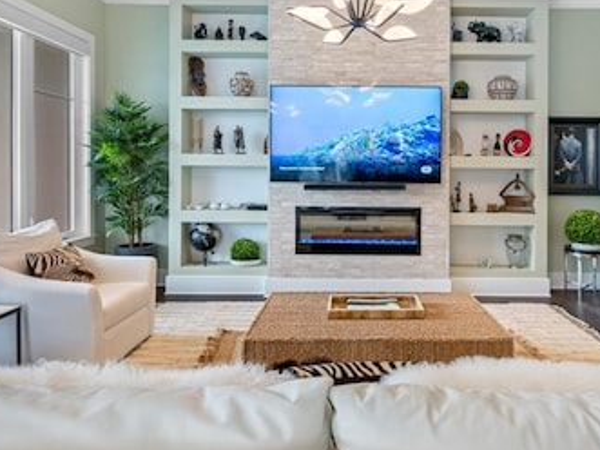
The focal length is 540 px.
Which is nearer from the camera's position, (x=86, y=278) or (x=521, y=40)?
(x=86, y=278)

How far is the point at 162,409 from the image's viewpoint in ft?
2.99

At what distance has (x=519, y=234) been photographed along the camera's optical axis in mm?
5150

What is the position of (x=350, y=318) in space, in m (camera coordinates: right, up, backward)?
(0.29, -0.50, -3.02)

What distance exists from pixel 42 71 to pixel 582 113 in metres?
4.91

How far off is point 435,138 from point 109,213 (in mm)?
3235

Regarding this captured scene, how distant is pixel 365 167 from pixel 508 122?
5.14 feet

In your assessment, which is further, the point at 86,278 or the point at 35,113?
the point at 35,113

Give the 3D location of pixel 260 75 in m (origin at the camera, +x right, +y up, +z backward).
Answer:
(-0.38, 1.49, -5.34)

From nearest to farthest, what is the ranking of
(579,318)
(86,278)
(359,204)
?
1. (86,278)
2. (579,318)
3. (359,204)

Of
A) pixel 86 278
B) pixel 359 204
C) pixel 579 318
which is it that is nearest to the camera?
pixel 86 278

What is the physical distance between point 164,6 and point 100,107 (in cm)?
117

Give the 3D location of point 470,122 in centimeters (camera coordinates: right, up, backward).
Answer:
(169, 101, -516)

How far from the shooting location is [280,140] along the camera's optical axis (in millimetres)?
4888

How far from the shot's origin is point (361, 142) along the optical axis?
4.82 m

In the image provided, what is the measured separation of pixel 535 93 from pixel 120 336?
13.2ft

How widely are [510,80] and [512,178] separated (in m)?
0.95

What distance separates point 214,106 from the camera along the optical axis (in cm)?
510

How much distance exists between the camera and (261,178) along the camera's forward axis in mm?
5451

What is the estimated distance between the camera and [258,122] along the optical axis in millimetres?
5387

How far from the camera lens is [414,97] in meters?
4.73

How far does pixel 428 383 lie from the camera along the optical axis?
42.0 inches

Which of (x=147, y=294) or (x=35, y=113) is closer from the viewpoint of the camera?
(x=147, y=294)
